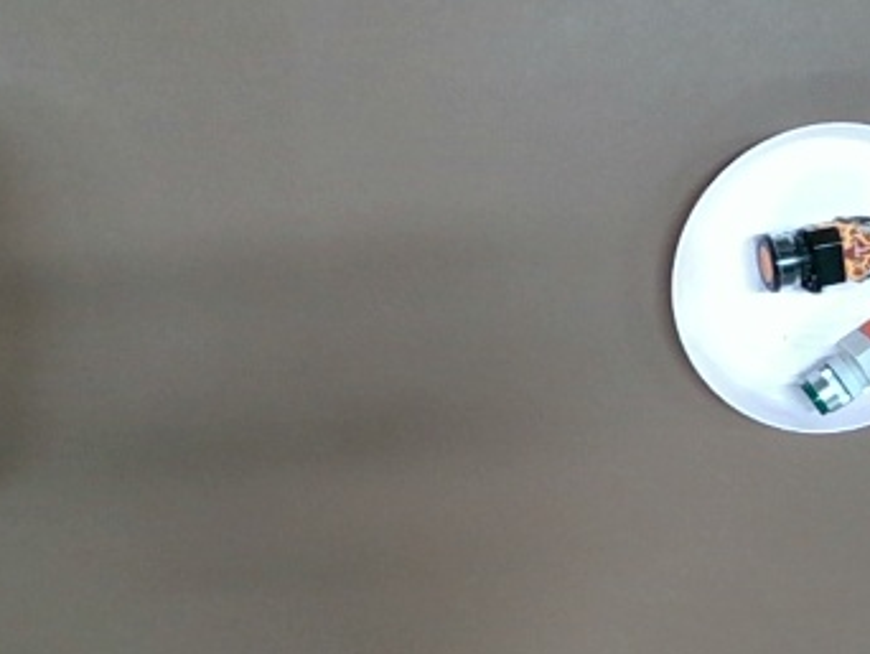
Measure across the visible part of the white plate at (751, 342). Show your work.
Real span ≈ 18.3 cm
Edge pixels: (829, 123), (829, 431)
Span in pixels = 431 - 123 = 308 px
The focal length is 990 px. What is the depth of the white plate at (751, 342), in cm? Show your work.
Depth = focal length × real span / span in pixels = 990 × 18.3 / 308 = 58.8 cm
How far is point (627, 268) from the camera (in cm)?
59.4
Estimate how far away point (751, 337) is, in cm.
59.6
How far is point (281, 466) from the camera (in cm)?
62.8
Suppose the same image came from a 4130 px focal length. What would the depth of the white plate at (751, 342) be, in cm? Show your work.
Depth = focal length × real span / span in pixels = 4130 × 18.3 / 308 = 245.4 cm
